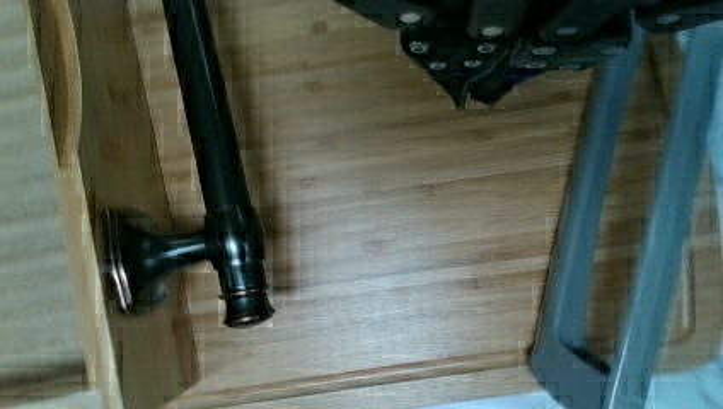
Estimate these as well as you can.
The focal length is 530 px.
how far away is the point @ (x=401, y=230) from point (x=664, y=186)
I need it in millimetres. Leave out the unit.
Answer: 137
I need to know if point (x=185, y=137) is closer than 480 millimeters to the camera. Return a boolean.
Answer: True
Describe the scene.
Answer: A light wooden surface with visible grain fills most of the view, with a raised wooden side on the left. A glossy dark bar with a flared mount is attached at the left, and a grey frame-like object sits on the right. Black gripper fingers reach in from the top edge.
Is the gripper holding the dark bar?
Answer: No, the dark bar is off to the left, away from the gripper's tips.
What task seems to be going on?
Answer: Possibly reaching toward a wooden tray or its handle
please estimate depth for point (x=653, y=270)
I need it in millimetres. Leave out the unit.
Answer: 238
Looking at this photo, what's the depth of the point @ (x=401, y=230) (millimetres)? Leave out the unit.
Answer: 310
